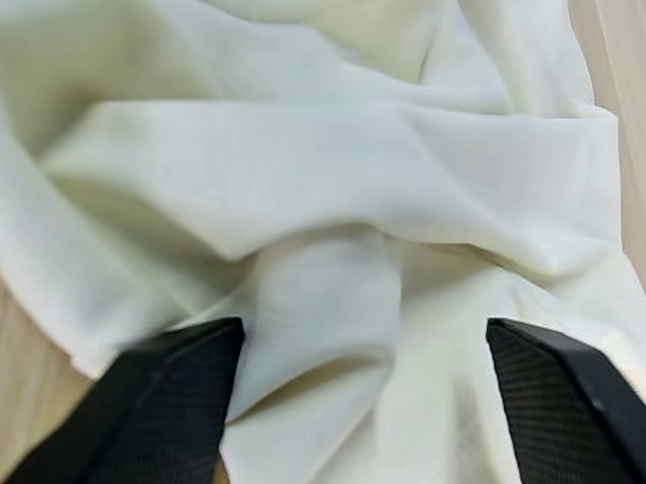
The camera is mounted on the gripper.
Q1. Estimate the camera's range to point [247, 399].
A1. Approximately 83 millimeters

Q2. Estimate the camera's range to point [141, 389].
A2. Approximately 59 millimeters

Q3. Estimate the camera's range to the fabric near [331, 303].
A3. Approximately 91 millimeters

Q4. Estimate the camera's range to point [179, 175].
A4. Approximately 84 millimeters

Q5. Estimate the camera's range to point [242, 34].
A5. Approximately 113 millimeters

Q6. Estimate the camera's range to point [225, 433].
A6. Approximately 81 millimeters

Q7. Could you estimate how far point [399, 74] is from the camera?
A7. Approximately 145 millimeters

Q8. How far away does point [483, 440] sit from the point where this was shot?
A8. Approximately 106 millimeters

